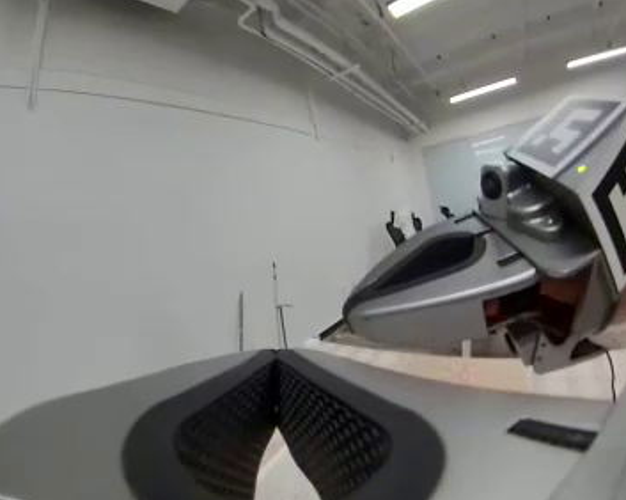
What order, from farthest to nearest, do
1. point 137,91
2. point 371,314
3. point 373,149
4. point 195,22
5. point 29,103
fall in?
point 373,149 > point 195,22 > point 137,91 > point 29,103 > point 371,314

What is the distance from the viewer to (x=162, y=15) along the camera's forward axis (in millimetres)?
1306

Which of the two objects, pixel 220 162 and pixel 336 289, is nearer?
pixel 220 162

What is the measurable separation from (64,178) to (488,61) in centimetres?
533.1

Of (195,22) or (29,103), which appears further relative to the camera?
(195,22)

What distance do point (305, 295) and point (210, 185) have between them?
122.7 cm

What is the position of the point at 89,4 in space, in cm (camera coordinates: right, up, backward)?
(-134.9, 153.9, -89.7)

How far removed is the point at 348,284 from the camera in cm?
282.7

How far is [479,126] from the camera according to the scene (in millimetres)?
4079

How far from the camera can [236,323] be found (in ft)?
5.757

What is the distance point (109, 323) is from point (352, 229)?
240.4 centimetres

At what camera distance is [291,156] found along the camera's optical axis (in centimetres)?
228.3

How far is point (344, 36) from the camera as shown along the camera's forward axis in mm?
2355

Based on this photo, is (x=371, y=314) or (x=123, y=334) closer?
(x=371, y=314)

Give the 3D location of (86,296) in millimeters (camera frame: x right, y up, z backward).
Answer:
(-1110, -267, -1045)

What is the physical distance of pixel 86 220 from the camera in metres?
1.049

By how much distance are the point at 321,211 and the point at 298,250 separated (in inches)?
20.21

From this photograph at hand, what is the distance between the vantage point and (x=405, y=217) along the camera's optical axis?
329.4 centimetres

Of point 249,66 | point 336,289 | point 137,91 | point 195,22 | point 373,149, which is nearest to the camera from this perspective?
point 137,91

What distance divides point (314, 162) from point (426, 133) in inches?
127.43

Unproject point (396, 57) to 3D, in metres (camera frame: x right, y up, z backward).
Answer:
(1.285, 2.690, -3.252)

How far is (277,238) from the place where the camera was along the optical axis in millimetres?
2089

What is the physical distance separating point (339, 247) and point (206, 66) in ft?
6.684
